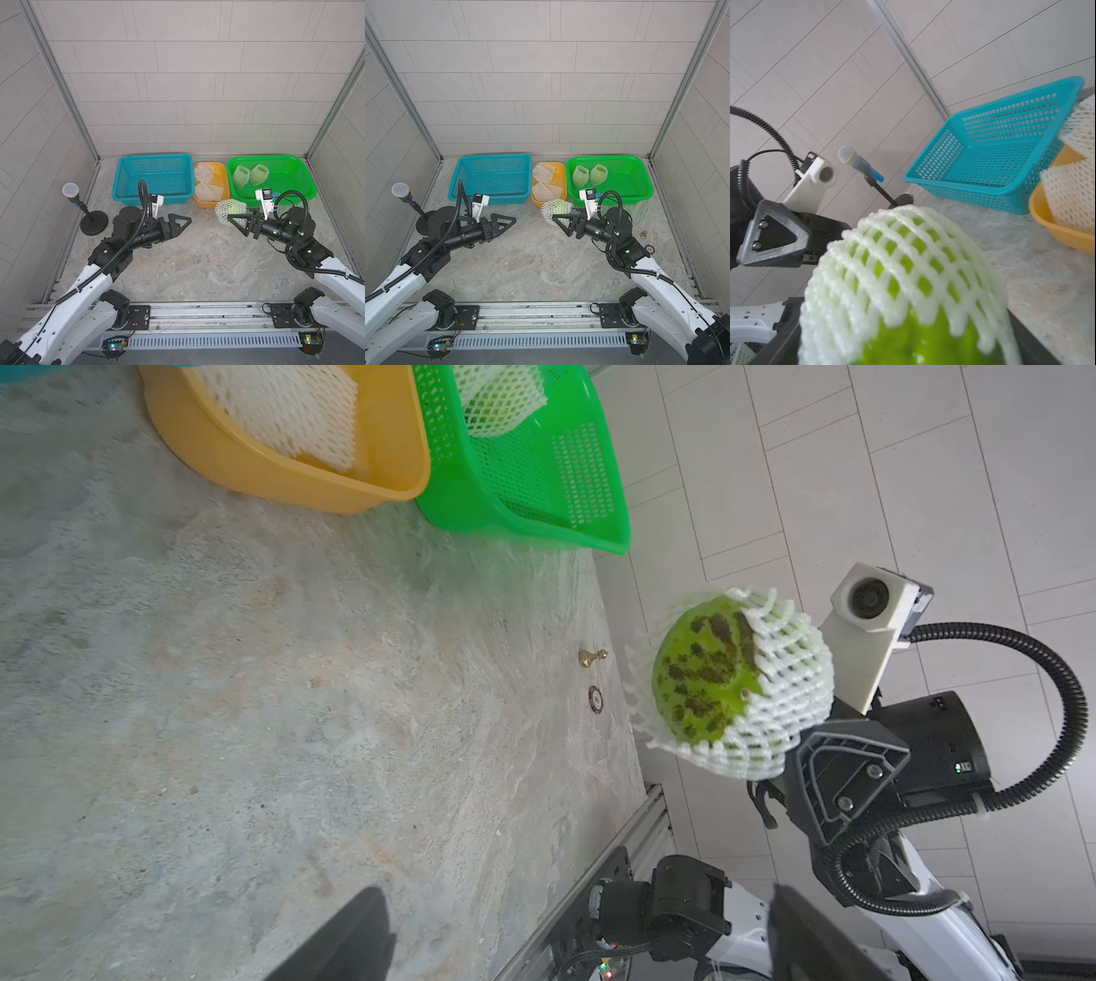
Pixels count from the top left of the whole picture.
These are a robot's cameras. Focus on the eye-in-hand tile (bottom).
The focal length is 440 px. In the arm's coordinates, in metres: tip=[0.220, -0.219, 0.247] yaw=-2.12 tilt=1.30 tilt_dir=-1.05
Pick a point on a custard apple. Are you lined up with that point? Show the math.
Custard apple: at (702, 670)
Where the gripper would land if lowered straight down: (132, 917)
Error right in the picture: about 0.086 m
Error up in the picture: about 0.086 m
Picture right, in the arm's axes = (cos(yaw), sin(yaw)) = (cos(-2.12), sin(-2.12)) = (-0.522, -0.853)
Picture up, in the arm's axes = (-sin(yaw), cos(yaw)) = (0.853, -0.522)
Move = error right * picture right + error up * picture up = 0.086 * (-0.522, -0.853) + 0.086 * (0.853, -0.522) = (0.028, -0.118) m
Goal = tip + move = (0.220, -0.219) + (0.028, -0.118) = (0.248, -0.337) m
Length of the move = sqrt(0.028^2 + (-0.118)^2) = 0.121 m
Lined up (within 0.02 m)? 0.121 >= 0.02, so no
